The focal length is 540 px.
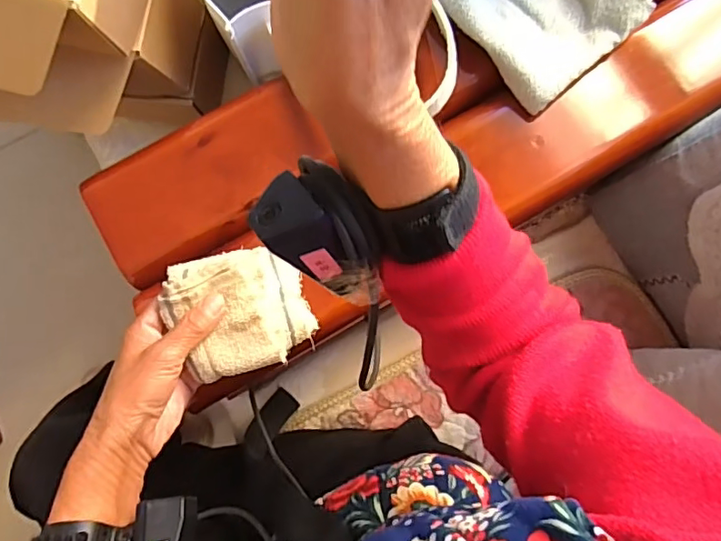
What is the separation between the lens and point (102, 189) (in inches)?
17.96

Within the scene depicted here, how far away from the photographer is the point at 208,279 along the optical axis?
1.341 ft

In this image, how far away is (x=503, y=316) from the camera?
0.890 ft

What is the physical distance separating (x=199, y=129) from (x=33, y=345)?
3.154 ft

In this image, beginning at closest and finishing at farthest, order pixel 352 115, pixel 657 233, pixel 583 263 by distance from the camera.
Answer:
1. pixel 352 115
2. pixel 657 233
3. pixel 583 263

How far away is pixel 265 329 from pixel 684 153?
39.2 cm

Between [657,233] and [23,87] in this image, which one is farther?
[657,233]

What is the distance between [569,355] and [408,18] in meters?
0.186

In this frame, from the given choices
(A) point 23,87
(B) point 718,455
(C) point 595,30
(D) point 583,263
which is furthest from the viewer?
(D) point 583,263

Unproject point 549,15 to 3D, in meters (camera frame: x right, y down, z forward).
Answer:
(0.166, -0.226, 0.458)

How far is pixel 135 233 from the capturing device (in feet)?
1.514

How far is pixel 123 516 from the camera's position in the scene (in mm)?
360

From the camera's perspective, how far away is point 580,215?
2.059 ft

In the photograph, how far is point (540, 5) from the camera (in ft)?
1.501

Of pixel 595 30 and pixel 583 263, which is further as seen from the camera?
pixel 583 263

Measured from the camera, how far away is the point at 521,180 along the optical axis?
0.455 m

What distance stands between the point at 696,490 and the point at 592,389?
5.3 centimetres

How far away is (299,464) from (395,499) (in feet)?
0.509

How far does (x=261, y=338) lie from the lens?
410 millimetres

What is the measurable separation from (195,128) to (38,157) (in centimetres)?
88.8

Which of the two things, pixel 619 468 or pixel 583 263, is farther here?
pixel 583 263

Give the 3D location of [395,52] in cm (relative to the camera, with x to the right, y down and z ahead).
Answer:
(1.1, -6.7, 16.1)

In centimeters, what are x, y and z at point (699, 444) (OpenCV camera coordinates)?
(12.3, 6.2, 20.4)
